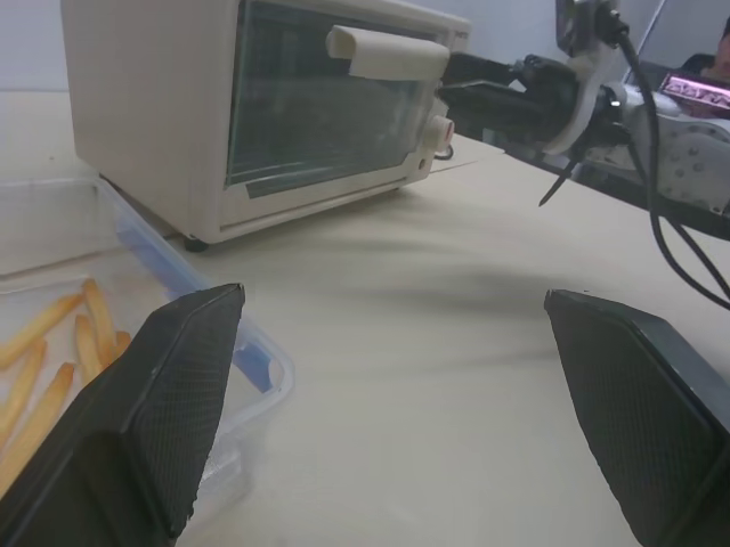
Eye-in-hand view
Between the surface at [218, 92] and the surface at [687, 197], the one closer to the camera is the surface at [218, 92].
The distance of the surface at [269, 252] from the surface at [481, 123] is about 176 mm.
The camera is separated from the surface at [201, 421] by 76 mm.
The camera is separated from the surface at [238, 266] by 308 mm.
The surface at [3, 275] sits 253 mm from the camera.
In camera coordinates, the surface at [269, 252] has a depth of 331 mm.
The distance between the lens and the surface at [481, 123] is 309 mm.
